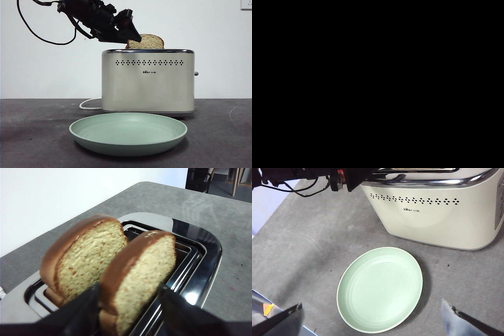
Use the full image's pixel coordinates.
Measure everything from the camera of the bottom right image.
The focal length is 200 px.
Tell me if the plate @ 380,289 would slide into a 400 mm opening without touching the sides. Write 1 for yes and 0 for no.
1
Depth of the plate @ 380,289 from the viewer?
441 mm
